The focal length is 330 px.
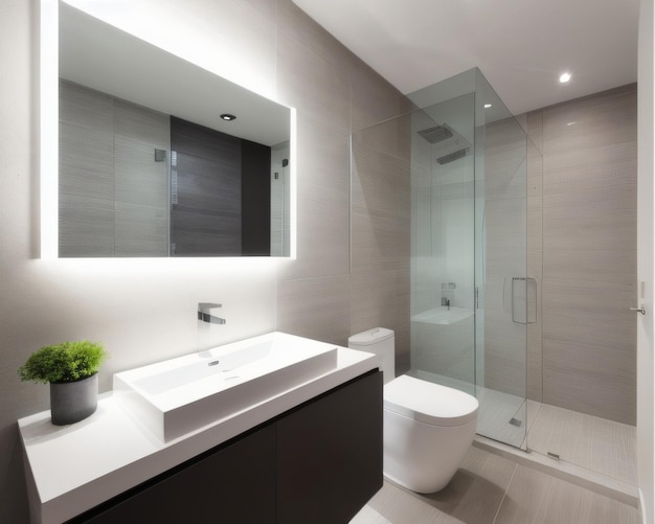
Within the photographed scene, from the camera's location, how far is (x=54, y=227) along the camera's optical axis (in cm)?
102

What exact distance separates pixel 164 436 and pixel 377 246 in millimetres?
1820

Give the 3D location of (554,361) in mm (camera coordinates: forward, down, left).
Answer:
(2811, 844, -1924)

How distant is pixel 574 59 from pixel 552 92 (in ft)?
1.45

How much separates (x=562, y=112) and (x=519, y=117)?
0.34 meters

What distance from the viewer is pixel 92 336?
1085 millimetres

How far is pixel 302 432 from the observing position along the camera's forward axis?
108 cm

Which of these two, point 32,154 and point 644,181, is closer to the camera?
point 32,154

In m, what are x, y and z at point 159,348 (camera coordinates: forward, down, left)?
(1.26, 0.33, 0.64)

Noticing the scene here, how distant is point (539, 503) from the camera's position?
5.61 ft

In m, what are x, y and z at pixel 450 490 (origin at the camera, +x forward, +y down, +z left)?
(1.80, 1.24, -0.67)

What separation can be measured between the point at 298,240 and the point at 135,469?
1.26 meters

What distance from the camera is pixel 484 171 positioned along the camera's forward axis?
1927 mm

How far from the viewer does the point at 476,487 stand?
5.95 ft

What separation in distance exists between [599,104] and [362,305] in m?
2.45

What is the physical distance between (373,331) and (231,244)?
3.90 feet

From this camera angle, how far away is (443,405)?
1.71 metres

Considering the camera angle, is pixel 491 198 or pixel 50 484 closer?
pixel 50 484

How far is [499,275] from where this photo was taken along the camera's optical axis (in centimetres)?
228

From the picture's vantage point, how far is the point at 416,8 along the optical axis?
179 cm

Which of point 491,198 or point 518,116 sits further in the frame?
point 518,116

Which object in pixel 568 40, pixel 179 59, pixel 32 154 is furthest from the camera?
pixel 568 40

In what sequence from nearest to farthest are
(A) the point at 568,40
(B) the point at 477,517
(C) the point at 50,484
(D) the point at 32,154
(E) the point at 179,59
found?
(C) the point at 50,484
(D) the point at 32,154
(E) the point at 179,59
(B) the point at 477,517
(A) the point at 568,40
